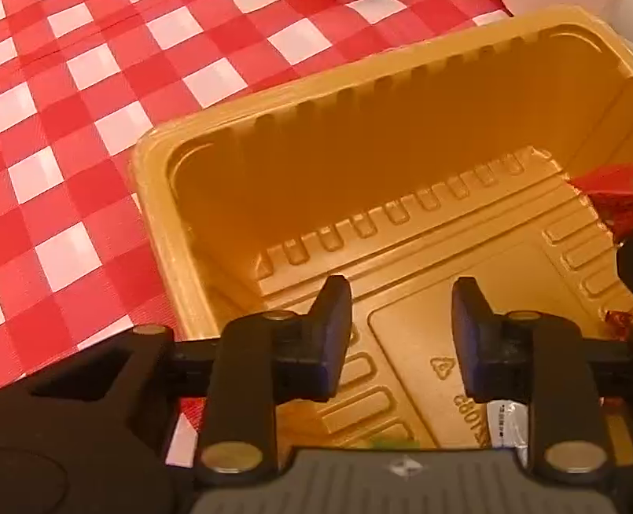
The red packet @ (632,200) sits 151 millimetres from the camera.
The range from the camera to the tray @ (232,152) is 211 millimetres.
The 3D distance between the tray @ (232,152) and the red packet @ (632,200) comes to 137 millimetres.
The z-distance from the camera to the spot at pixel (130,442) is 69 millimetres.
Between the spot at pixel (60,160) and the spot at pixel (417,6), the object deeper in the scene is the spot at pixel (417,6).
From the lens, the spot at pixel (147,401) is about 82 millimetres away.
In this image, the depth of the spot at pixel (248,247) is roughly 242 millimetres.
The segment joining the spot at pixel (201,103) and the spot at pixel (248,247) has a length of 103 millimetres.
